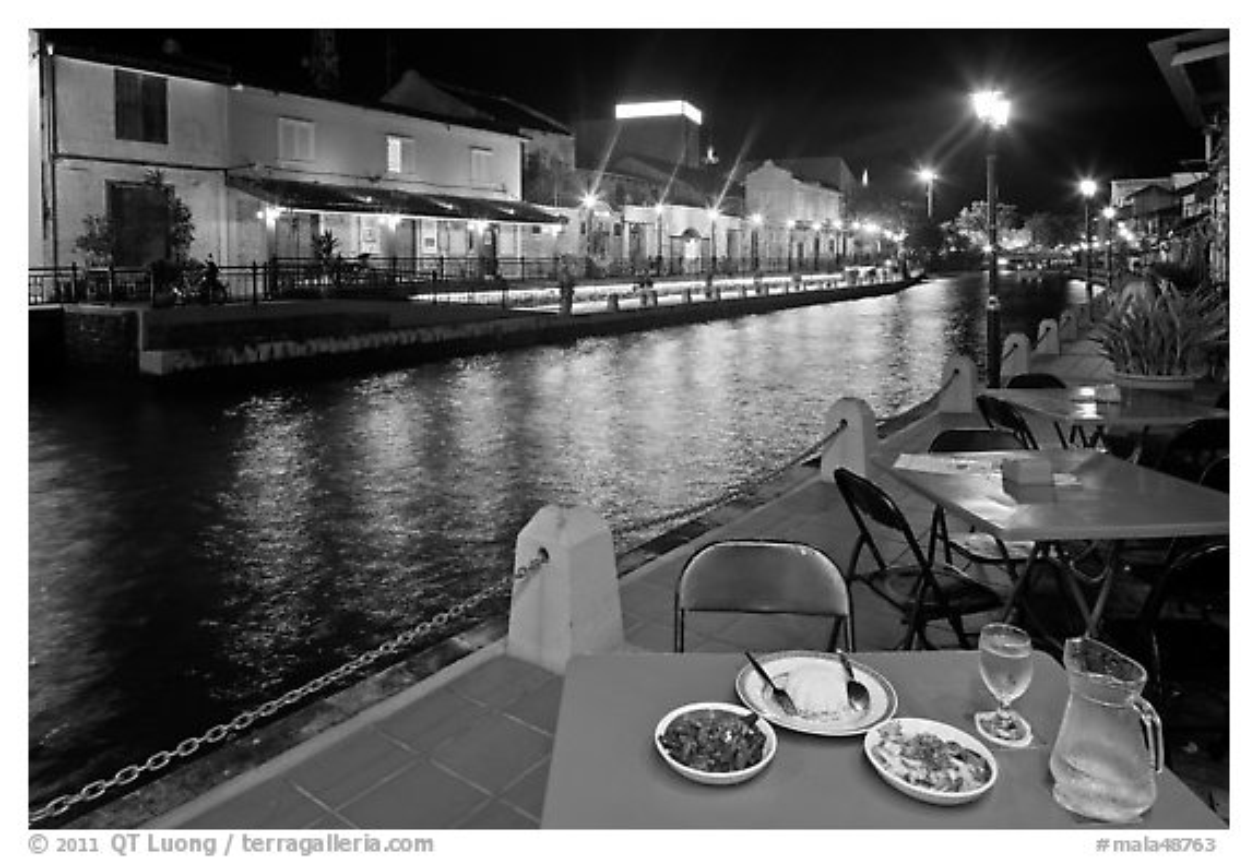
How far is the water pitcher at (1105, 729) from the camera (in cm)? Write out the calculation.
Edges: (1117, 649), (1093, 820)
Actual span ≈ 32.7 cm
Span in the image = √((1117 − 1093)² + (820 − 649)²) = 173 px
Focal length ≈ 950 px
Depth = focal length × actual span / span in the image = 950 × 32.7 / 173 = 179.6 cm
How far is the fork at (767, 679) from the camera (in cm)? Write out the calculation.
Edges: (746, 651), (794, 715)
Actual span ≈ 18.3 cm
Span in the image = √((794 − 746)² + (715 − 651)²) = 80 px
Depth = focal length × actual span / span in the image = 950 × 18.3 / 80 = 217.3 cm
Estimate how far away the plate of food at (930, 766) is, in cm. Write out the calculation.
Edges: (862, 744), (997, 778)
Actual span ≈ 28.3 cm
Span in the image = √((997 − 862)² + (778 − 744)²) = 139 px
Depth = focal length × actual span / span in the image = 950 × 28.3 / 139 = 193.4 cm
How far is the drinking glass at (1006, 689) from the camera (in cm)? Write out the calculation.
Edges: (1004, 622), (1003, 746)
Actual span ≈ 27.3 cm
Span in the image = √((1004 − 1003)² + (746 − 622)²) = 124 px
Depth = focal length × actual span / span in the image = 950 × 27.3 / 124 = 209.2 cm
